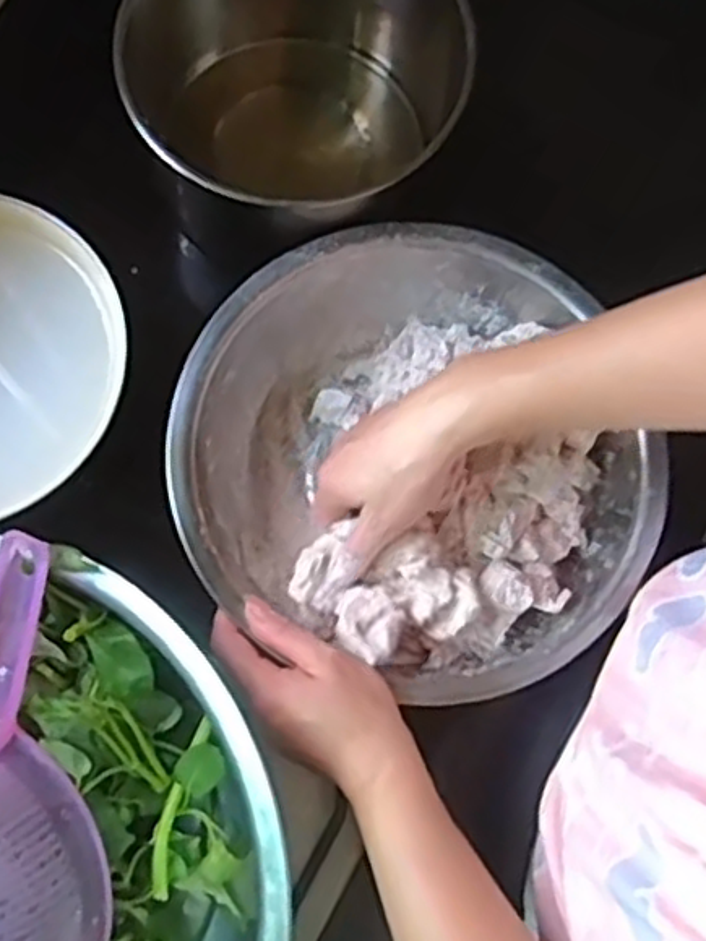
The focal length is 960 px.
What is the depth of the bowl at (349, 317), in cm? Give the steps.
Endpoints: (164, 463), (668, 463)
Real size ≈ 31.1 cm
Apparent size = 668 − 164 = 504 px
Depth = focal length × real size ÷ apparent size = 960 × 31.1 ÷ 504 = 59.2 cm
